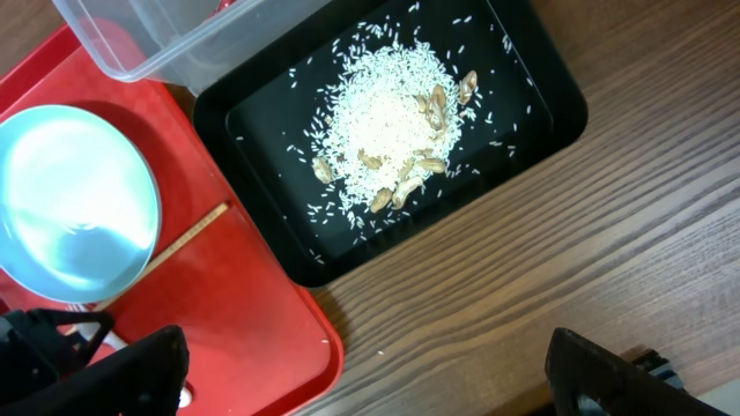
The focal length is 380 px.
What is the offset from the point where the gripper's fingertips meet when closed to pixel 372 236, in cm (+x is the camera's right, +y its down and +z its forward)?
(0.6, -0.8, 24.8)

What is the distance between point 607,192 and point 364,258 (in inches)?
8.60

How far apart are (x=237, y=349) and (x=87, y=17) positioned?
29.8 cm

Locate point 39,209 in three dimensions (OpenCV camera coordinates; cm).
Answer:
(-31.9, 0.3, 36.3)

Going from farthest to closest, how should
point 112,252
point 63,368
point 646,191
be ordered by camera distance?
point 112,252
point 646,191
point 63,368

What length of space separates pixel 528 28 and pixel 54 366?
43.4cm

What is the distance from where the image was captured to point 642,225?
0.324 metres

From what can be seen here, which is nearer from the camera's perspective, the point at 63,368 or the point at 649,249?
the point at 63,368

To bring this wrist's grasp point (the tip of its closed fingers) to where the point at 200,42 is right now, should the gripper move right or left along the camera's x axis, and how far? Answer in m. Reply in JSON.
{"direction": "left", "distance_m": 0.106}

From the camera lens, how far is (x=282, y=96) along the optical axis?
33.2 centimetres

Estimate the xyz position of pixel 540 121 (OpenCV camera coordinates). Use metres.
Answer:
(0.148, -0.073, 0.318)

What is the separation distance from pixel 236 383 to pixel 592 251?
0.361 metres

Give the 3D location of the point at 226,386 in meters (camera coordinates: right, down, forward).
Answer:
(-0.141, 0.181, 0.376)

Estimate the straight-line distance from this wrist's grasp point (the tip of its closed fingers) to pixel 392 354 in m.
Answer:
0.286

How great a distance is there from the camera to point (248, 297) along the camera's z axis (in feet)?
1.184

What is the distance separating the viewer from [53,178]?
1.172ft

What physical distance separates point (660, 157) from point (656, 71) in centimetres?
7.2

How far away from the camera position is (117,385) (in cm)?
6.9

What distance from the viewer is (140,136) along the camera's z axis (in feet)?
1.147

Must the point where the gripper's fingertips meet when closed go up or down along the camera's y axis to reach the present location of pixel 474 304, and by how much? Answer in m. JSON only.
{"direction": "down", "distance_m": 0.055}

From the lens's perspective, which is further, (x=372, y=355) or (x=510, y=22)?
(x=372, y=355)

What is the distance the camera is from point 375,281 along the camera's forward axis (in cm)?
35.1

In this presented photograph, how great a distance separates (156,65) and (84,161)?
0.181 meters

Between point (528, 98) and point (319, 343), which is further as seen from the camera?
point (319, 343)

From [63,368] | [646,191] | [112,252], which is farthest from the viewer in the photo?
[112,252]

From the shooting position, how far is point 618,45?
1.006 ft

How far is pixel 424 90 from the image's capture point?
0.320 meters
